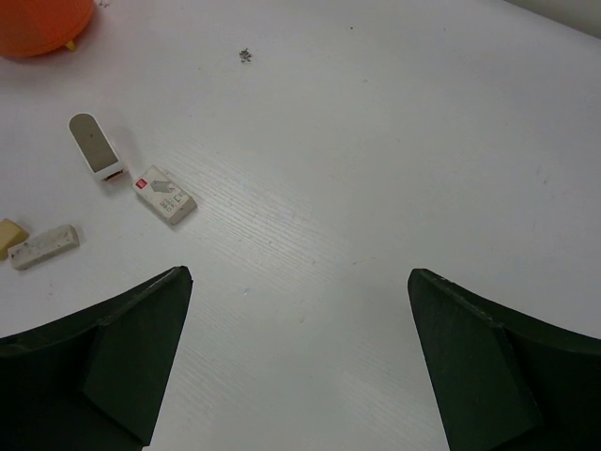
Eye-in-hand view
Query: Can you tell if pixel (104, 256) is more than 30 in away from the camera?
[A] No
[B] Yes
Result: A
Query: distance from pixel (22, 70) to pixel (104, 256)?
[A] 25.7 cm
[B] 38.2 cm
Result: A
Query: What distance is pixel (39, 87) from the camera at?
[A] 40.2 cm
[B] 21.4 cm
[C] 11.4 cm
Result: A
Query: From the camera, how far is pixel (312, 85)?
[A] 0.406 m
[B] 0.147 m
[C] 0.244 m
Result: A
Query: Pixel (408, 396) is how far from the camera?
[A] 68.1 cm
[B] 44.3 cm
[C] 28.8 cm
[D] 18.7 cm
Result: C
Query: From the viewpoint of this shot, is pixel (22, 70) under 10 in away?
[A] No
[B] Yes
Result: A
